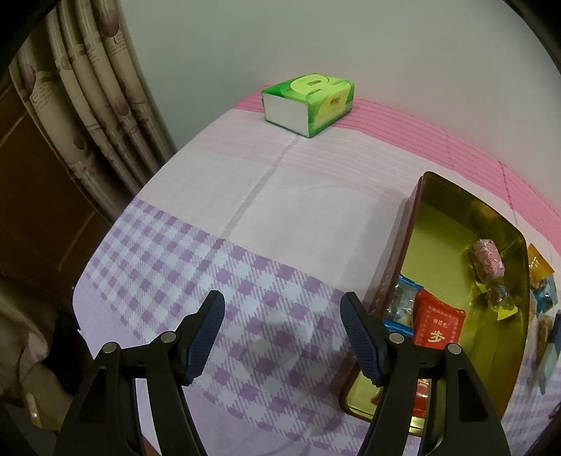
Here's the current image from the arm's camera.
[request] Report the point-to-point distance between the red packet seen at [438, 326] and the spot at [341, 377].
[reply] 95 mm.
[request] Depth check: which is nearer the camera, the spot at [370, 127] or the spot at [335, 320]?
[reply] The spot at [335, 320].
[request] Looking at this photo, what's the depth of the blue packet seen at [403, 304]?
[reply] 146 mm.
